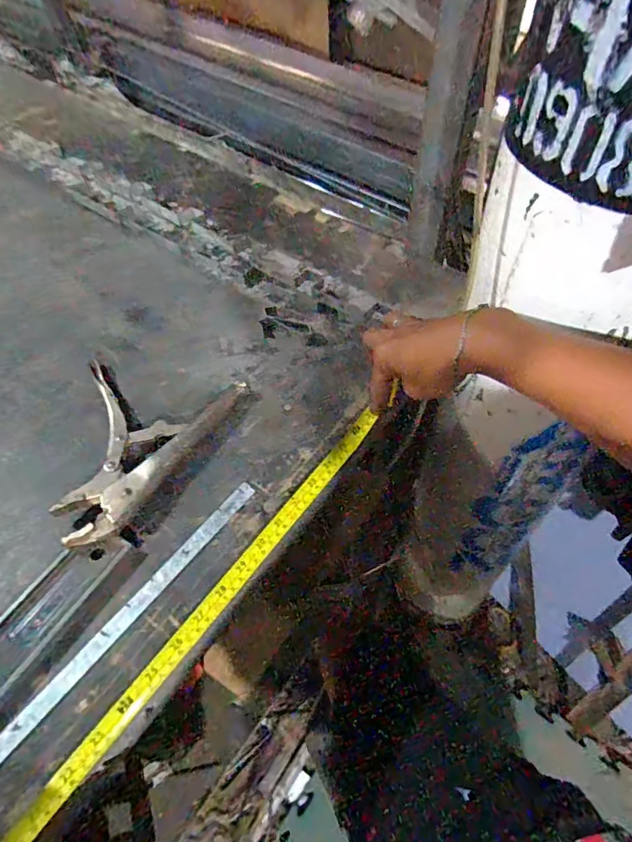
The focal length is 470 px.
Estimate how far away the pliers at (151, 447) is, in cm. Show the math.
Edge pixels: (111, 372), (63, 547)
Actual size across the line of sight ≈ 17.8 cm
Apparent size = √((111 - 63)² + (547 - 372)²) = 181 px
Distance = focal length · actual size / apparent size = 470 · 17.8 / 181 = 46.2 cm
